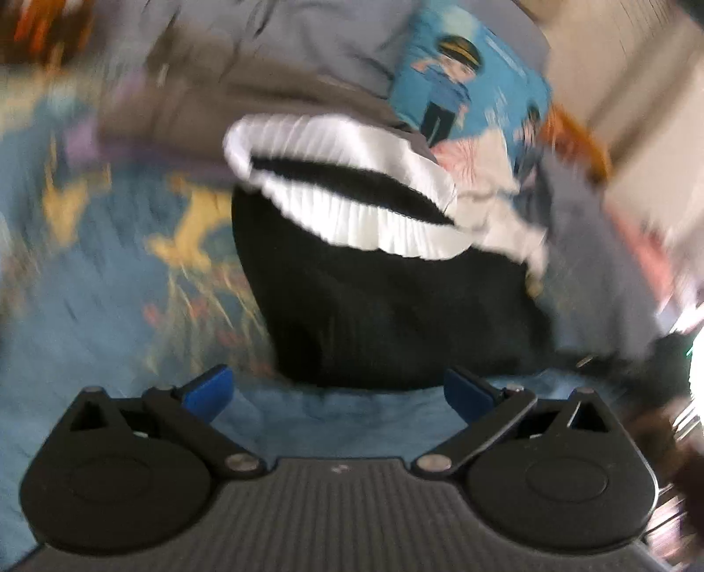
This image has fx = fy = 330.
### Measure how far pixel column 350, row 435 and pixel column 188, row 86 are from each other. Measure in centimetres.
roughly 28.1 cm

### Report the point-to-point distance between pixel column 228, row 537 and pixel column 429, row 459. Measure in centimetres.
roughly 4.2 cm

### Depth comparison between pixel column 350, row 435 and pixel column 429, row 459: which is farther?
pixel column 350, row 435

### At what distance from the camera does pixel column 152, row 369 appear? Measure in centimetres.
roughly 15.0 cm

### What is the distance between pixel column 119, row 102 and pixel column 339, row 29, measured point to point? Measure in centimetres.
roughly 45.2 cm

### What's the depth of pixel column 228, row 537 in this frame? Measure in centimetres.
roughly 3.9 cm

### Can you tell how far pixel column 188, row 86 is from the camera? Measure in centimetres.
roughly 21.1 cm

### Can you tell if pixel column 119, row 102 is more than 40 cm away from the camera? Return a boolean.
false

